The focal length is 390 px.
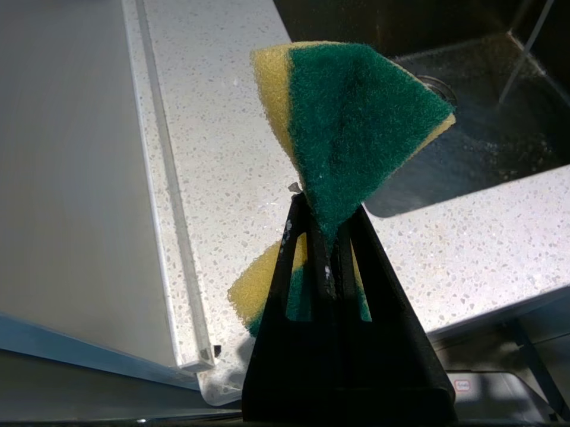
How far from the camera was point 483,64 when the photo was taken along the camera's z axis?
700mm

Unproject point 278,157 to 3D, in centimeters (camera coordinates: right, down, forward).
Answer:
(-0.6, -5.4, 37.5)

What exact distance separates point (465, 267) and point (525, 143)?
1.396ft

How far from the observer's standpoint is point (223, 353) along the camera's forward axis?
286mm

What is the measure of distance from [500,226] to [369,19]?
0.439 m

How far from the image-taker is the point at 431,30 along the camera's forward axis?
68.3 cm

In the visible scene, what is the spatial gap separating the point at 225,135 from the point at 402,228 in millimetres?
192

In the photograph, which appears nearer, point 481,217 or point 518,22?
point 481,217

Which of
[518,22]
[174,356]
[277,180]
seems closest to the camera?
[174,356]

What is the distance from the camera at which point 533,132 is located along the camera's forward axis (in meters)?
0.629

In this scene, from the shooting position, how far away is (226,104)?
0.406 m

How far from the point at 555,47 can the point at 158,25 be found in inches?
24.84

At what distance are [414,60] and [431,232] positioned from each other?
495 mm

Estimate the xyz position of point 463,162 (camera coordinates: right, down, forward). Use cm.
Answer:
(28.4, -8.2, 61.0)

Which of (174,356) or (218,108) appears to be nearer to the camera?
(174,356)

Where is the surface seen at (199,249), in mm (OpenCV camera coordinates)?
(-71, 31, 324)

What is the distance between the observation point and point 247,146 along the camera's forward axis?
38.0 centimetres

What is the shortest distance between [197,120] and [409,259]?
24.6 cm

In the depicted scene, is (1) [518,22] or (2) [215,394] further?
(1) [518,22]

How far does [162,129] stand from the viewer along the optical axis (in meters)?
0.383

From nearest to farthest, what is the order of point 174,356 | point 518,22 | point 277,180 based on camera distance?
point 174,356
point 277,180
point 518,22

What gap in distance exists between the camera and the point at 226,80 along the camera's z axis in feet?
1.390

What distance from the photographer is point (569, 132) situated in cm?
62.3
